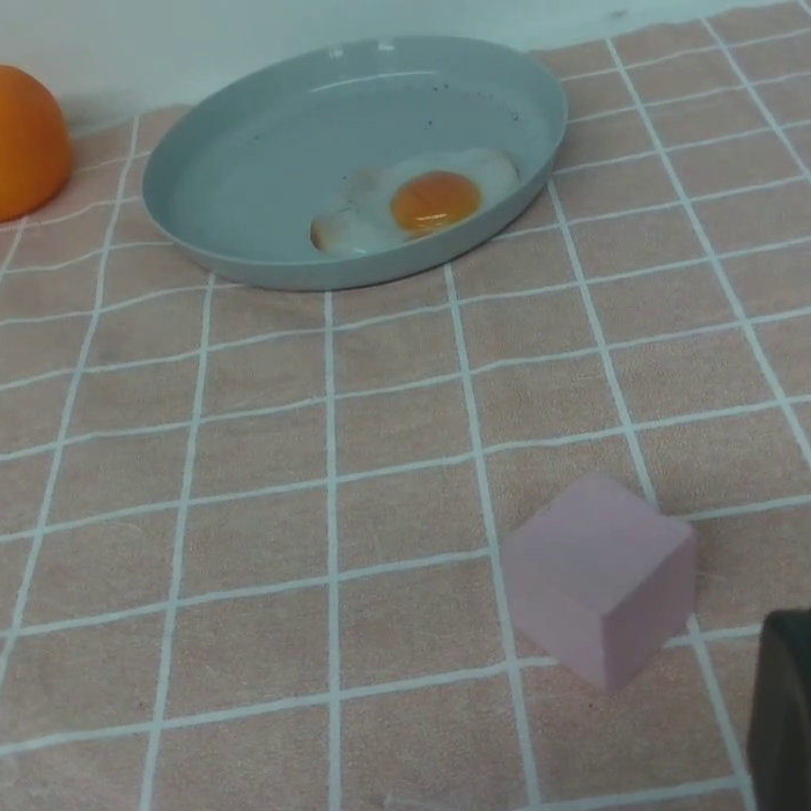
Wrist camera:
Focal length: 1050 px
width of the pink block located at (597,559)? around 4.5 centimeters
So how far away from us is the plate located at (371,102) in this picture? around 51.7 centimeters
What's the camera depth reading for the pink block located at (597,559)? around 24.9 centimeters
